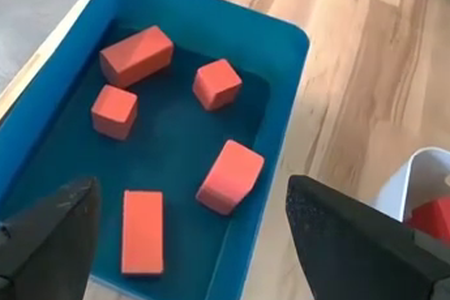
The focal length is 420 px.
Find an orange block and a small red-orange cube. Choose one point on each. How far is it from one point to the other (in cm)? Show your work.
Orange block: pixel (138, 55), depth ≈ 37.0 cm
Small red-orange cube: pixel (115, 105), depth ≈ 34.2 cm
Offset in the image plane ≈ 4.8 cm
Depth offset = 37.0 - 34.2 = 2.8 cm
Straight-line distance = √(offset in the image plane² + depth offset²) = √(4.8² + 2.8²) = 5.6 cm
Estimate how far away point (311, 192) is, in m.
0.092
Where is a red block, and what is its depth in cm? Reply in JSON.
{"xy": [449, 218], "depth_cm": 28.7}
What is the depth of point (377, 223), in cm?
7.6
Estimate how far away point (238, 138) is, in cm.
37.4
